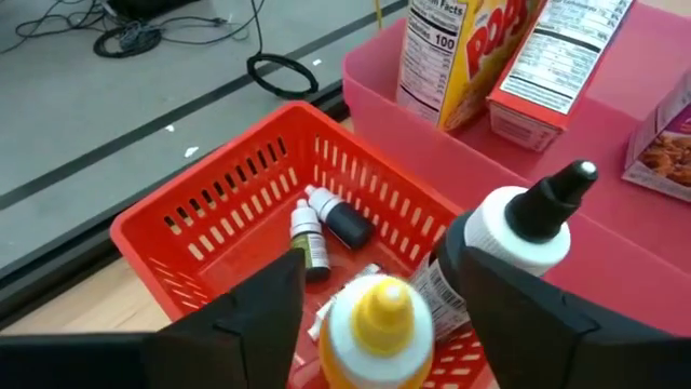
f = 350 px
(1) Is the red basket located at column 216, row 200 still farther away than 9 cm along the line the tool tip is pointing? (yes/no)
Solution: No
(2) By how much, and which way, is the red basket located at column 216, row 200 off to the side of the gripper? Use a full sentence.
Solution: Taken left-right from the claw, the red basket located at column 216, row 200 is located 7.8 cm to the left.
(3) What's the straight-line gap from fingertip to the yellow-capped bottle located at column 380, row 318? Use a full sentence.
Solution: The gap between the jaw tips and the yellow-capped bottle located at column 380, row 318 is about 3.2 cm.
